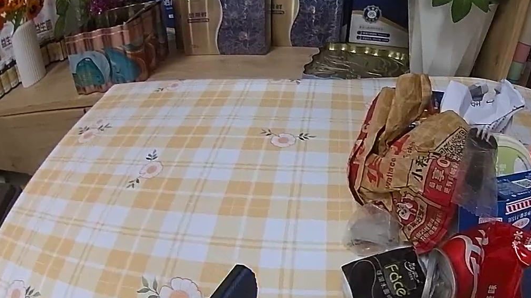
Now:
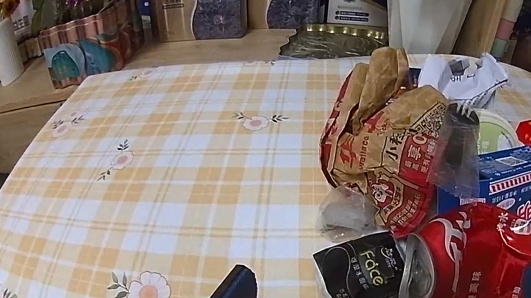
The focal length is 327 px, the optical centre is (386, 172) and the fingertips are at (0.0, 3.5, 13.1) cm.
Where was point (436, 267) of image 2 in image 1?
[457, 279]
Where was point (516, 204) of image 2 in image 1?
[530, 223]
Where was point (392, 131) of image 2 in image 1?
[417, 154]
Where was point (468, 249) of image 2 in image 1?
[486, 264]
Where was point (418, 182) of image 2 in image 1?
[441, 202]
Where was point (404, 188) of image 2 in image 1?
[428, 207]
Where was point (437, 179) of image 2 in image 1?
[459, 200]
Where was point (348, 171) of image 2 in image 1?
[374, 190]
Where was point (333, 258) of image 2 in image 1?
[360, 270]
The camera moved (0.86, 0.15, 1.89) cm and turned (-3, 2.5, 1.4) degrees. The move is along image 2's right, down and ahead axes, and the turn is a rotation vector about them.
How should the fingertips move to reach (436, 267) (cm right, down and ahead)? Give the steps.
Match in image 1: (457, 279)
Lens distortion: small
Without the rotation = (457, 279) rotated by (3, -2.5, -1.4) degrees = (444, 258)
Shift in y = 258 - 267 = -9 px, too small to triangulate
Depth by eye: about 17.5 cm
Right of the camera: about 2.8 cm
Down from the camera: about 5.3 cm
Offset = (right, down, depth) - fingertips = (2.8, 5.3, 17.5) - (0.0, 3.5, 13.1) = (2.8, 1.8, 4.4) cm
Is that point where the fingertips would close? no
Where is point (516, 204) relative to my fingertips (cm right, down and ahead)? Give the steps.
Match in image 1: (530, 223)
Lens distortion: too large to triangulate
Depth by eye: about 23.3 cm
Right of the camera: about 9.9 cm
Down from the camera: about 2.4 cm
Offset = (right, down, depth) - fingertips = (9.9, 2.4, 23.3) - (0.0, 3.5, 13.1) = (9.9, -1.1, 10.2) cm
Is that point where the fingertips would close? no
